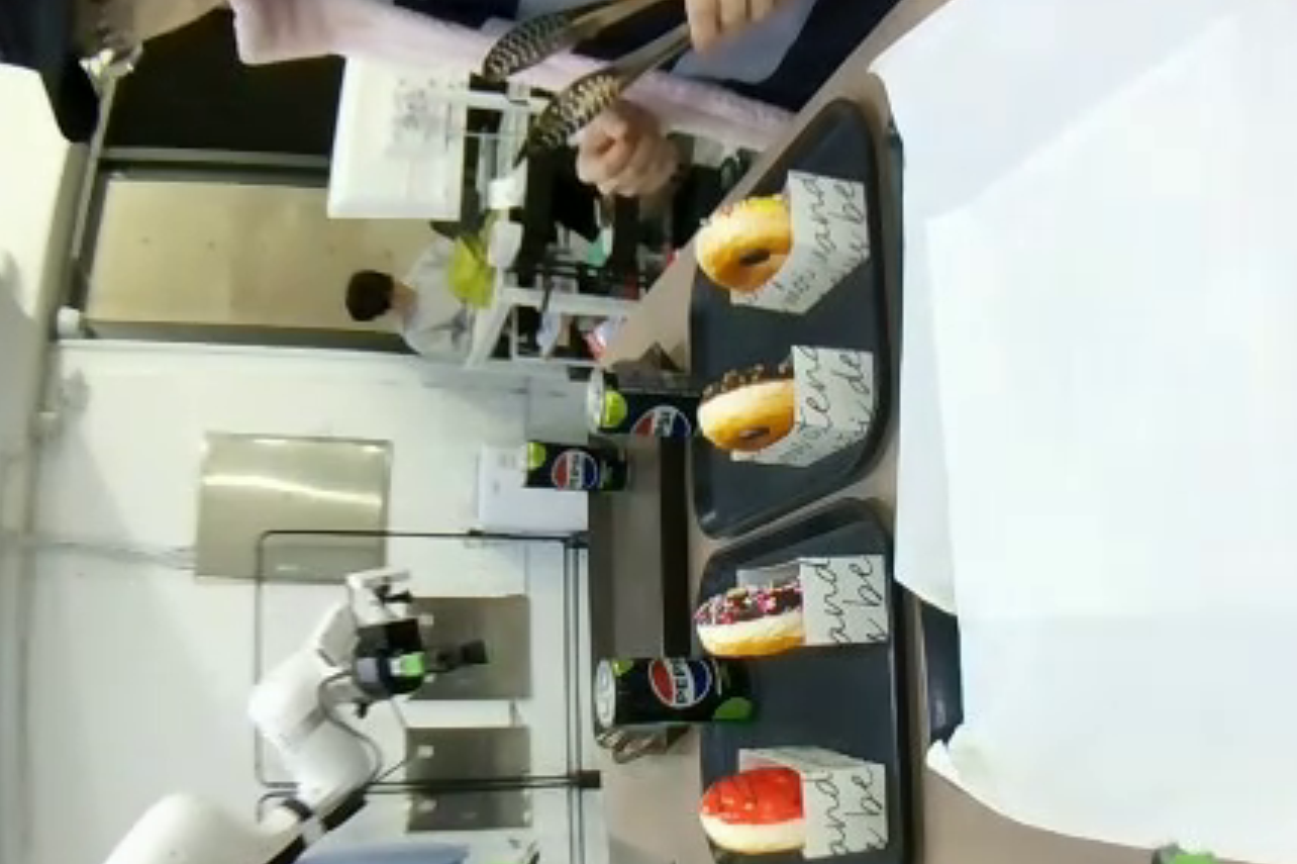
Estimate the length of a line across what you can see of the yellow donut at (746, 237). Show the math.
Real size ≈ 5.7 cm
Edges: (743, 201), (743, 289)
Size in pixels = 289 - 201 = 88 px
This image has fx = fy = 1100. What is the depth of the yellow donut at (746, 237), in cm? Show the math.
Depth = focal length × real size / size in pixels = 1100 × 5.7 / 88 = 71.2 cm
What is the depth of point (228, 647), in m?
3.535
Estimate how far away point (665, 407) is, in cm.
94.1
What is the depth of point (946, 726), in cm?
55.4
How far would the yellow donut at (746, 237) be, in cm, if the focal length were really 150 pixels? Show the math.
Depth = focal length × real size / size in pixels = 150 × 5.7 / 88 = 9.7 cm
